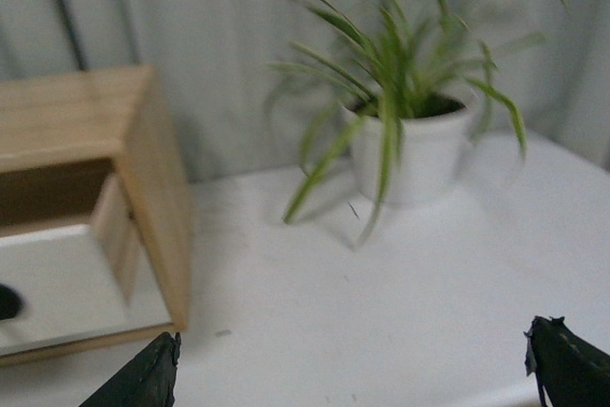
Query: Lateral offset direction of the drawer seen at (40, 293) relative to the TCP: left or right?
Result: left
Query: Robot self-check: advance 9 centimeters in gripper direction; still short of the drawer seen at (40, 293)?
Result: Yes.
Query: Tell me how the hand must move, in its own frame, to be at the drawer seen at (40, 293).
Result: Left: 16.8 centimeters, down: 9.2 centimeters, forward: 13.4 centimeters.
